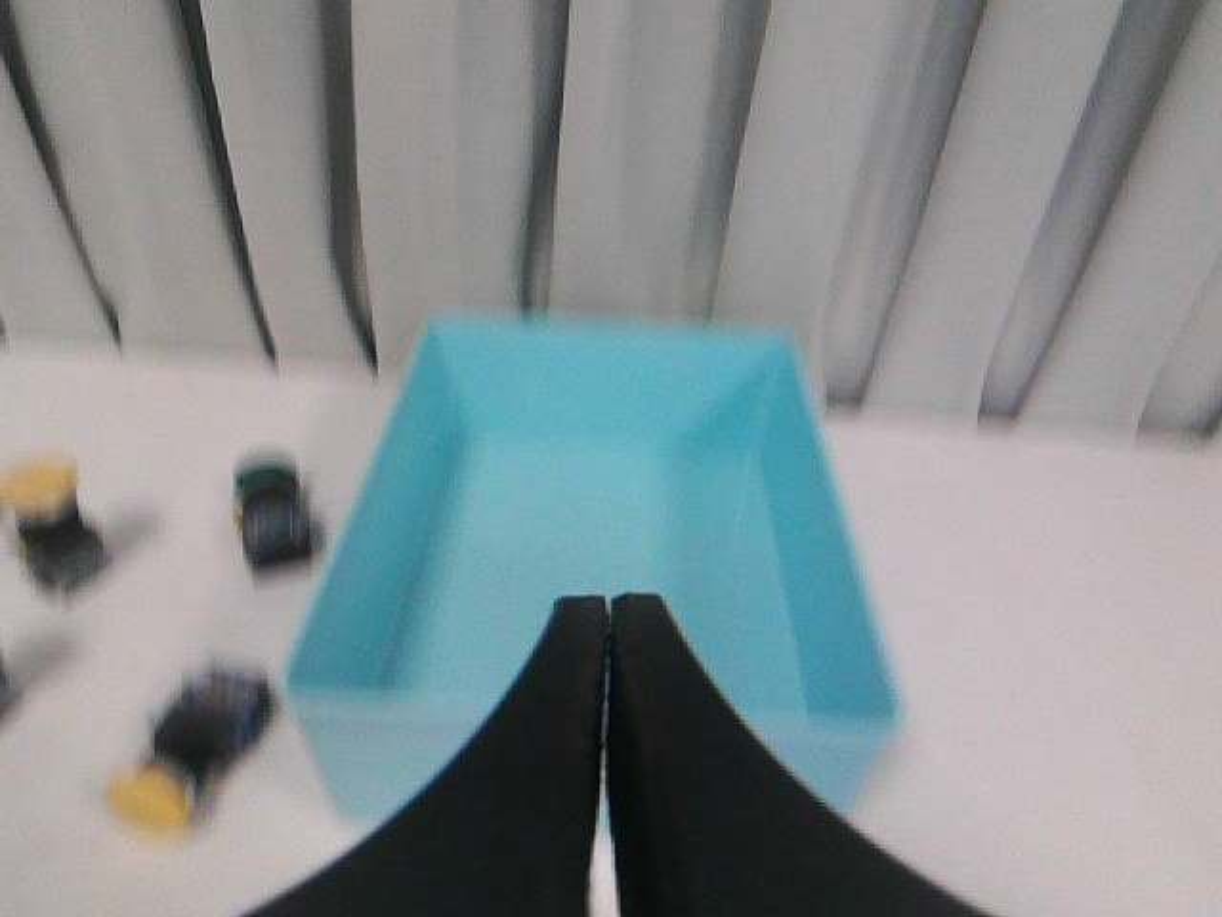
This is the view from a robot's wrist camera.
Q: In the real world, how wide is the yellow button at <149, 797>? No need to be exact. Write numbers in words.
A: Three centimetres.
